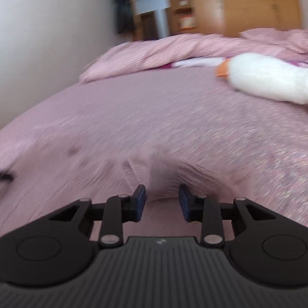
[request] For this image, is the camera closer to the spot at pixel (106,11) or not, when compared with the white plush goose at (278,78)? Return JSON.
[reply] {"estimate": false}
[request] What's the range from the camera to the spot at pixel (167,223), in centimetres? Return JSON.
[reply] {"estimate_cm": 16.2}
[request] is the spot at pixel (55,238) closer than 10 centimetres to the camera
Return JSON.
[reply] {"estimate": true}
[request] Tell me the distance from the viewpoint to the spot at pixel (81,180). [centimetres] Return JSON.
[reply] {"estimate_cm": 26.3}
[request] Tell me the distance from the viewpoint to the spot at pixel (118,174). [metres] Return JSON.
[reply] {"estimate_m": 0.254}
